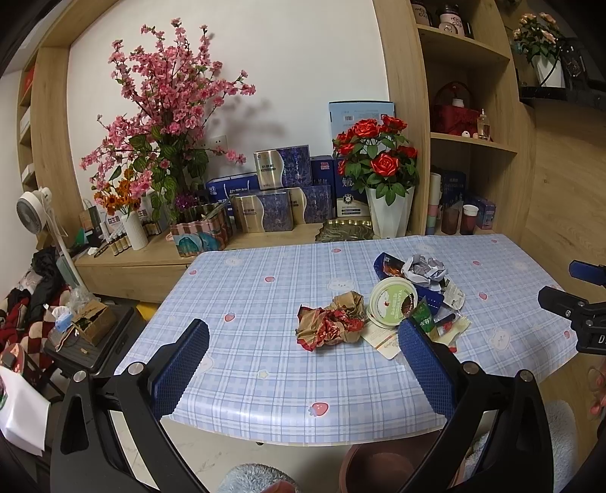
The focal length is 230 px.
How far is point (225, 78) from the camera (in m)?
0.823
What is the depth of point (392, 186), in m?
0.630
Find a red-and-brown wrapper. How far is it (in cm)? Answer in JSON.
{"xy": [339, 322], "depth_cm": 37.0}
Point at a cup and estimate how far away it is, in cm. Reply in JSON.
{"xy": [470, 211], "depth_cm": 70.0}
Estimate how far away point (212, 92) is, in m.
0.636
